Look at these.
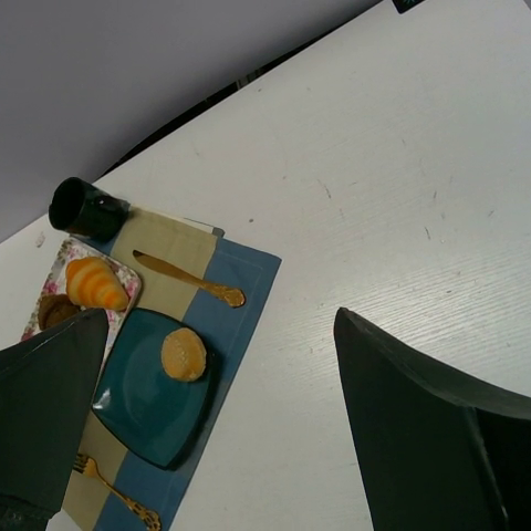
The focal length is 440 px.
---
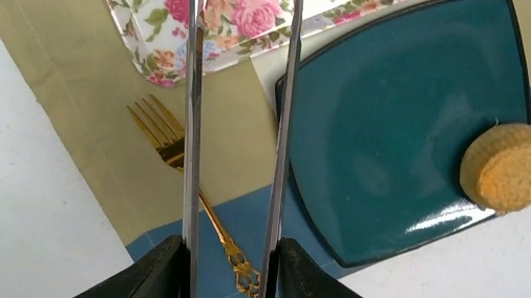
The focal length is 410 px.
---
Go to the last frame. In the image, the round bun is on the right.
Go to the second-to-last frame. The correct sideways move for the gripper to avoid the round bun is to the right.
